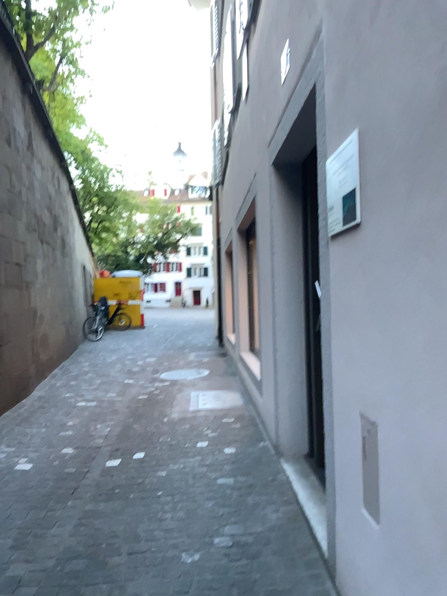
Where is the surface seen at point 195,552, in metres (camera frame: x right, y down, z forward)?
(-0.13, 1.27, 2.42)

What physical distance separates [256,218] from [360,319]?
2.64m

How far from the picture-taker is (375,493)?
1463mm

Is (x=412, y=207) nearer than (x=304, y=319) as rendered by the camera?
Yes

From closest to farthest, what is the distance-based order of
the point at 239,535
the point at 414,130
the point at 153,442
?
the point at 414,130, the point at 239,535, the point at 153,442

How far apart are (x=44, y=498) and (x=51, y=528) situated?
1.43 ft

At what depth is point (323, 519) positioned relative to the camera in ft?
7.02

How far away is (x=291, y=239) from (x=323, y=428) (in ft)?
5.73

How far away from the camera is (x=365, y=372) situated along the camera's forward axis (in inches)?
60.2

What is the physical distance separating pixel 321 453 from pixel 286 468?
60cm

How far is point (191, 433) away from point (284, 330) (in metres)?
1.47

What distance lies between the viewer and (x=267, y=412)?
399 cm

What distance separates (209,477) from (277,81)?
256 cm

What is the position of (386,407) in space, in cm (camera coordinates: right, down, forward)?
(45, 32, 135)

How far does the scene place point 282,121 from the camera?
2611mm

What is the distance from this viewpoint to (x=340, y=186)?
1.75 m

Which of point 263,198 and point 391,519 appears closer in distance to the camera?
point 391,519

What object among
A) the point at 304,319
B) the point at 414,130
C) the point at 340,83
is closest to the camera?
the point at 414,130

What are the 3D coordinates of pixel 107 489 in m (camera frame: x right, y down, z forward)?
(-0.75, 1.29, 3.25)

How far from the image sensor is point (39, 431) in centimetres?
460

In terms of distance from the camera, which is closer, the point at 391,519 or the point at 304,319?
the point at 391,519

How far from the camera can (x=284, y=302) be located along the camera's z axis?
3561 millimetres

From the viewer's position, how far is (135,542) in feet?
8.36
